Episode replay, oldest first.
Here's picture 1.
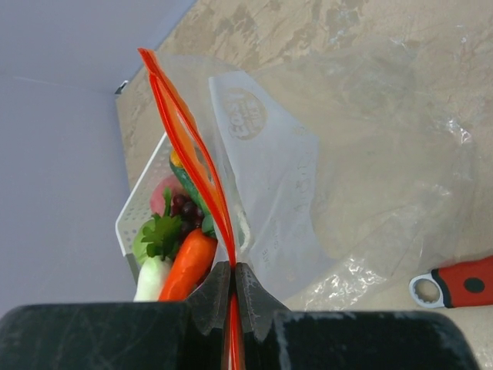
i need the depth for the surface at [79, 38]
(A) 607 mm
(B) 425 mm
(A) 607 mm
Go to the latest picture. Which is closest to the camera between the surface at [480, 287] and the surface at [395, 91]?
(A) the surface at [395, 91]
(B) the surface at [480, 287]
(B) the surface at [480, 287]
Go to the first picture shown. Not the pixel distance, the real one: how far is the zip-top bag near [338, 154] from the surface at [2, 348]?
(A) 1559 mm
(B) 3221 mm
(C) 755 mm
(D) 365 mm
(D) 365 mm
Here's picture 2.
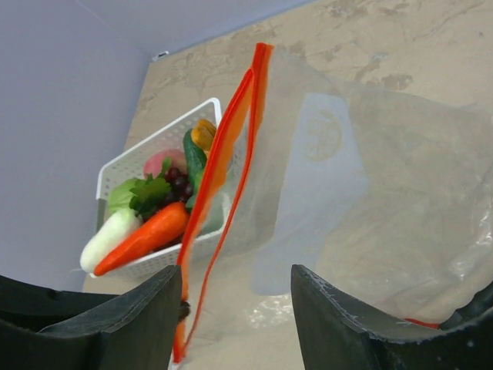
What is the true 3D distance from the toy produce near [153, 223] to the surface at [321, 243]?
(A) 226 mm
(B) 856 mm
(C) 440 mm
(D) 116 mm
(A) 226 mm
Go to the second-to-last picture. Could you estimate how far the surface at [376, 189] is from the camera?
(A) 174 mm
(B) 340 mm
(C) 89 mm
(B) 340 mm
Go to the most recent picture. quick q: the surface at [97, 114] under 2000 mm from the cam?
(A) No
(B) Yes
(B) Yes
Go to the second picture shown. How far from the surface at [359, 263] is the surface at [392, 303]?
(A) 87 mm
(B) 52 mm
(B) 52 mm
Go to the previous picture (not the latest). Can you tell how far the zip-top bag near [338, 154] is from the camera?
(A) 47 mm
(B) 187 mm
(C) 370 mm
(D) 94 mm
(C) 370 mm
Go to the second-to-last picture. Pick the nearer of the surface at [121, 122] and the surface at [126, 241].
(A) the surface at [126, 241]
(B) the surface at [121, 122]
(A) the surface at [126, 241]
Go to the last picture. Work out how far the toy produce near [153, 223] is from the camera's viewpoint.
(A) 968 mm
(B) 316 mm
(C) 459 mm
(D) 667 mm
(C) 459 mm
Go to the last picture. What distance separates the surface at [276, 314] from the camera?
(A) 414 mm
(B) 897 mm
(A) 414 mm
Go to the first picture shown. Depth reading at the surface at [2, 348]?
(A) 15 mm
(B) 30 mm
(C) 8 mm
(B) 30 mm
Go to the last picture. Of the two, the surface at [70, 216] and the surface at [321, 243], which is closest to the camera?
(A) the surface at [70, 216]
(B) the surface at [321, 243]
(B) the surface at [321, 243]
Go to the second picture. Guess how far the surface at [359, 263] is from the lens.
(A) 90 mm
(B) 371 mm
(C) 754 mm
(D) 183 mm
(B) 371 mm
